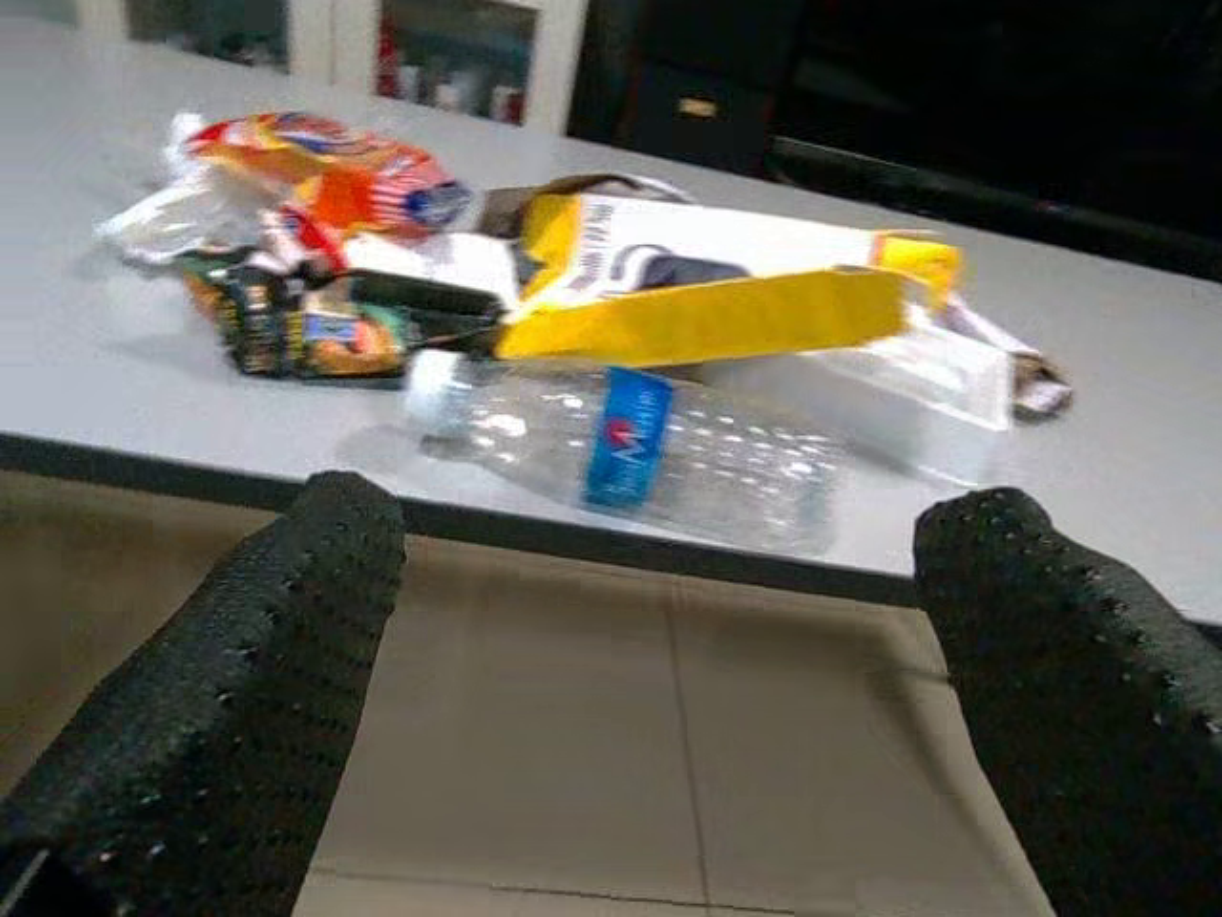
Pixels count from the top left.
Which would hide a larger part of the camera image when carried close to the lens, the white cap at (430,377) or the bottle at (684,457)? The bottle.
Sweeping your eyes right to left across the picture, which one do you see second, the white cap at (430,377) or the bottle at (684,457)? The white cap.
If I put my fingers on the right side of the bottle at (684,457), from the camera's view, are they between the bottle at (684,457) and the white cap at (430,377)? No.
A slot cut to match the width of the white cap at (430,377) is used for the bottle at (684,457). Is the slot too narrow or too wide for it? Too narrow.
